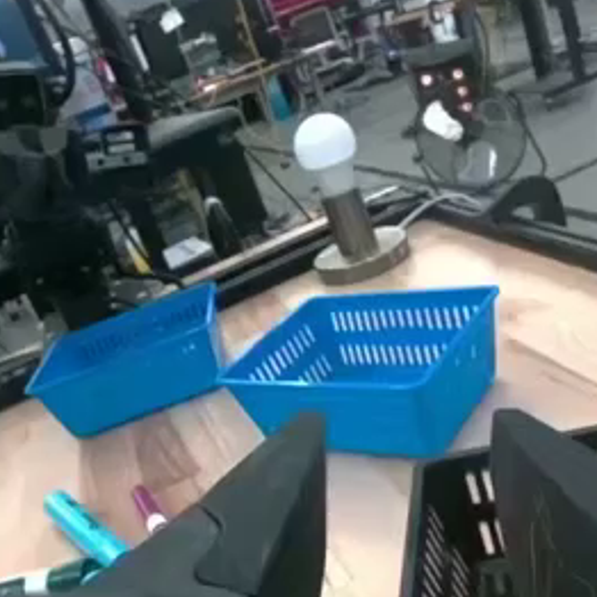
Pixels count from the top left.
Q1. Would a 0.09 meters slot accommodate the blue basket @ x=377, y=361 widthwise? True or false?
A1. false

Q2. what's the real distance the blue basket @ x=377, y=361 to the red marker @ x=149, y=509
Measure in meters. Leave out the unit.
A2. 0.178

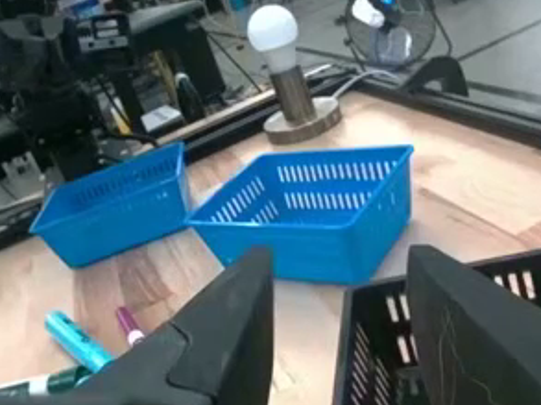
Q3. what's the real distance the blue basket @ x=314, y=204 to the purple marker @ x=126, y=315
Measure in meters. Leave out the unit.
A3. 0.177

